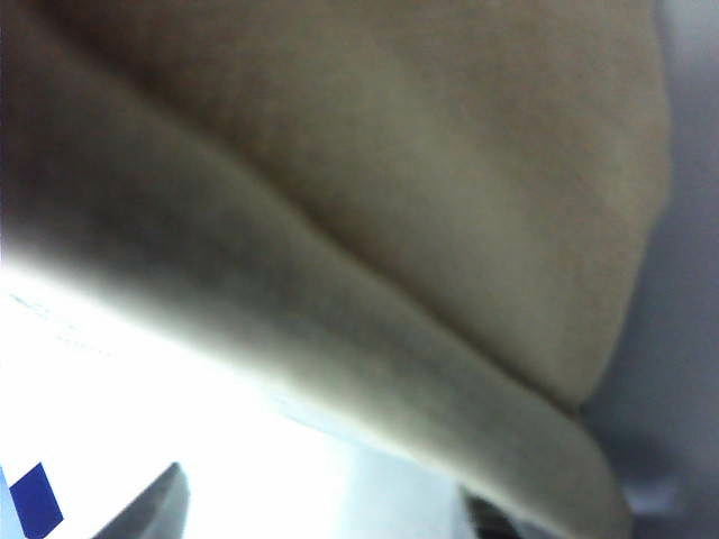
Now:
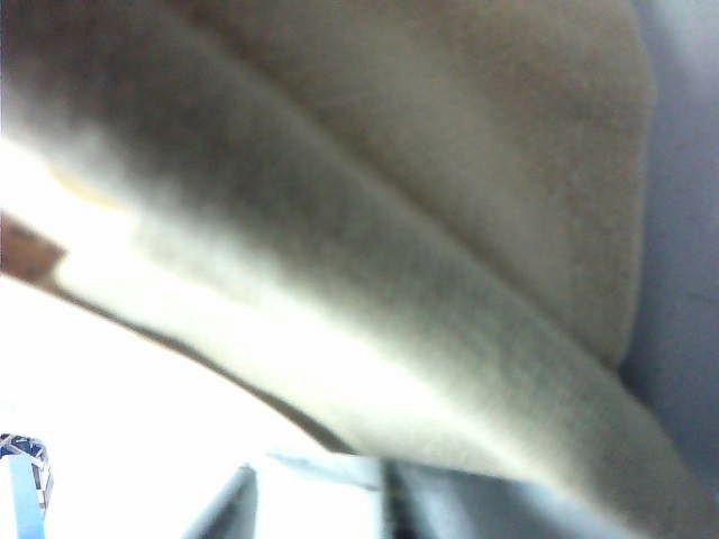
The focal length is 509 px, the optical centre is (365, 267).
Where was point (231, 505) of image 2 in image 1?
moved
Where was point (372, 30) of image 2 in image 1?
out of view
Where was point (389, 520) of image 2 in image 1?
moved
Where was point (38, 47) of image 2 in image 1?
out of view
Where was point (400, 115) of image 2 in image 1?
out of view
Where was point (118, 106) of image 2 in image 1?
out of view
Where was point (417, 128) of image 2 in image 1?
out of view
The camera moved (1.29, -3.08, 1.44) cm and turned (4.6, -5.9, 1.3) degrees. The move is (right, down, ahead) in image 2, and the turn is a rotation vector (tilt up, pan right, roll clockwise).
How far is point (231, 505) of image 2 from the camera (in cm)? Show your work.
In image 1: it moved, so can't triangulate
Estimated depth ≈ 8.3 cm
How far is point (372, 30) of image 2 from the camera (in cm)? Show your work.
In image 1: out of view, so can't triangulate
Estimated depth ≈ 9.8 cm
